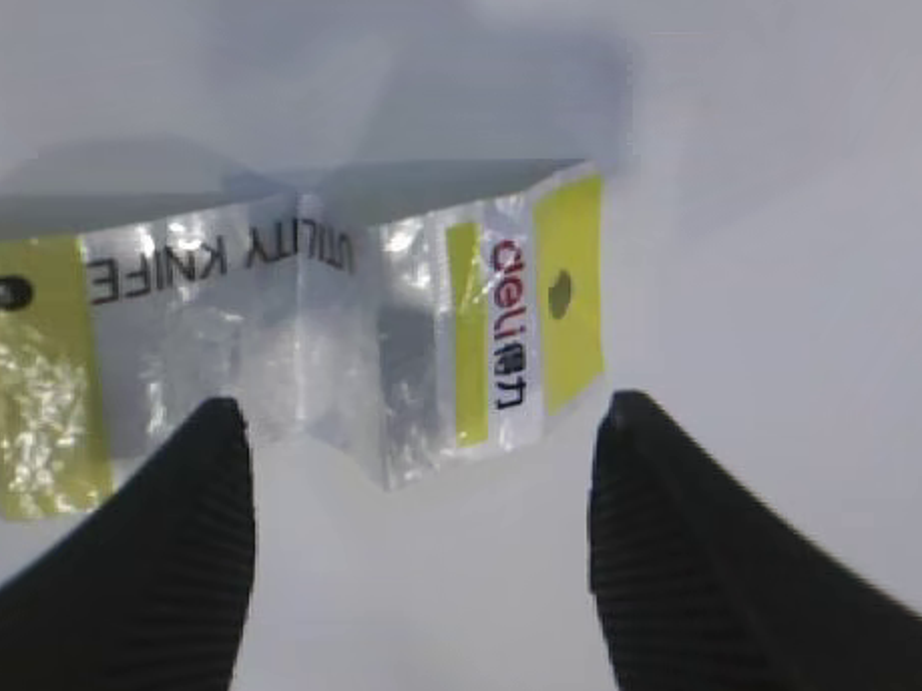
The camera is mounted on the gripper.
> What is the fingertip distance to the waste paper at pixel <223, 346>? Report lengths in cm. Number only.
3.5
